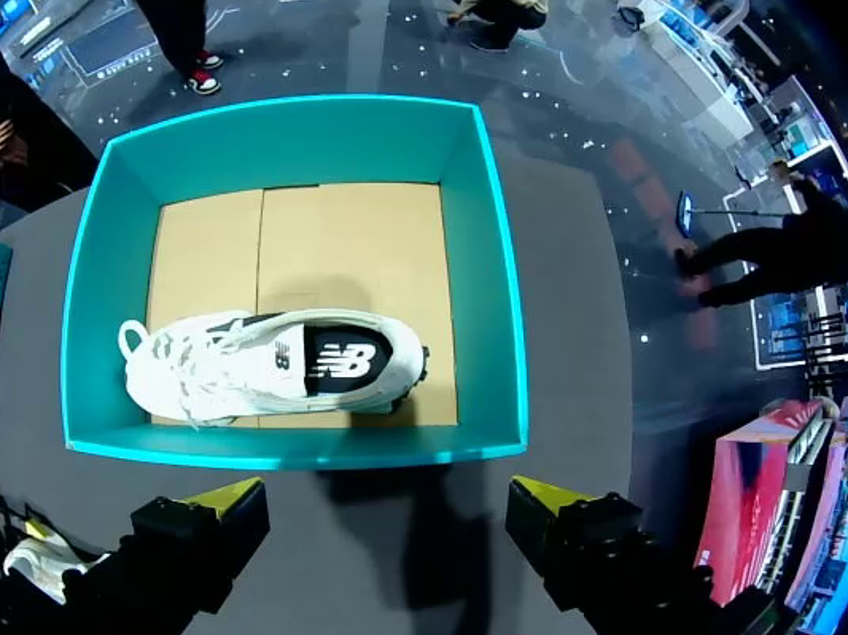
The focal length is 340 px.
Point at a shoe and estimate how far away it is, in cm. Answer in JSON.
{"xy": [215, 370], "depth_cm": 24.0}
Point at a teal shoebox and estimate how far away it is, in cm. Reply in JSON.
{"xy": [328, 139], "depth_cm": 27.6}
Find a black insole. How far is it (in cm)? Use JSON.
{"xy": [346, 355], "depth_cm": 29.8}
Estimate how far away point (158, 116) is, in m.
0.34
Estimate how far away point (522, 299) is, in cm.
38.2
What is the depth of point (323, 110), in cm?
23.6
